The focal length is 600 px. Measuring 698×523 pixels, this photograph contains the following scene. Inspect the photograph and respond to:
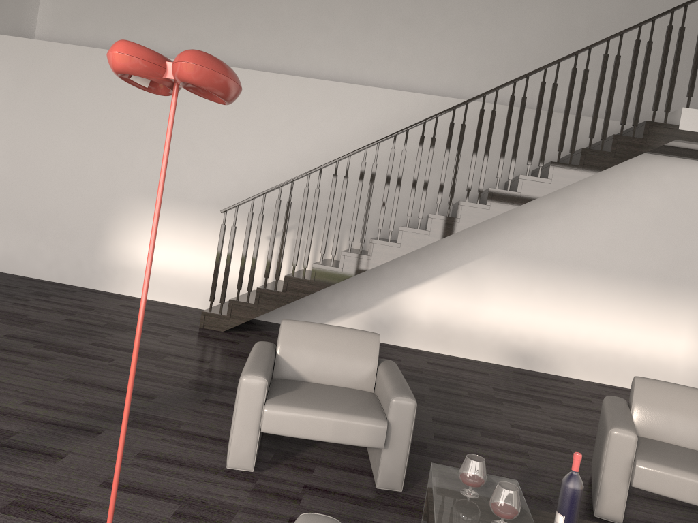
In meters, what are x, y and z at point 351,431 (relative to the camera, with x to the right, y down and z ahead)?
(0.01, 0.99, 3.09)

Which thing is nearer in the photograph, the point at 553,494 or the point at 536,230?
the point at 553,494

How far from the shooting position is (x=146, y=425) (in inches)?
141

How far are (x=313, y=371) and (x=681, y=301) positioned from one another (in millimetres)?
5076

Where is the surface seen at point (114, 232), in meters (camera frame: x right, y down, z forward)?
(-2.95, -0.07, 7.58)

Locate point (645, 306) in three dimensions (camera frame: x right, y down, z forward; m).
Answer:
(3.39, 0.78, 6.89)

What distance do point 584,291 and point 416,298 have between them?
1932 millimetres

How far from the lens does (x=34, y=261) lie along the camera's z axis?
771 cm

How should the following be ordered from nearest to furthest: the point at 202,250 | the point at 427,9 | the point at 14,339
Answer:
1. the point at 14,339
2. the point at 202,250
3. the point at 427,9

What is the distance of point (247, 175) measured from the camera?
291 inches

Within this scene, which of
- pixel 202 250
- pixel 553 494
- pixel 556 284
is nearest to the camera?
pixel 553 494

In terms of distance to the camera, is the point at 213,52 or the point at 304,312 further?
the point at 213,52

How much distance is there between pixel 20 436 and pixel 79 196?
5.00m

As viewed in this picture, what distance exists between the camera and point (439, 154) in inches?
280

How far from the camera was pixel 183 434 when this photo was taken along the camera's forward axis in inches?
140

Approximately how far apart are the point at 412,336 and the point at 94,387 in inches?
156

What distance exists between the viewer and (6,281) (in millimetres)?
7210

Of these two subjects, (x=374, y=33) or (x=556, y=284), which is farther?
(x=374, y=33)

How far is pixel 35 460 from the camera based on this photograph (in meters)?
2.95

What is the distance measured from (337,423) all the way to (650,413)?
2.04 metres

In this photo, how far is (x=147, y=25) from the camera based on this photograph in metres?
8.53

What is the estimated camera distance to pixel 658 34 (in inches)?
306

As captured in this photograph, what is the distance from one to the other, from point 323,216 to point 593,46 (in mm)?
3439
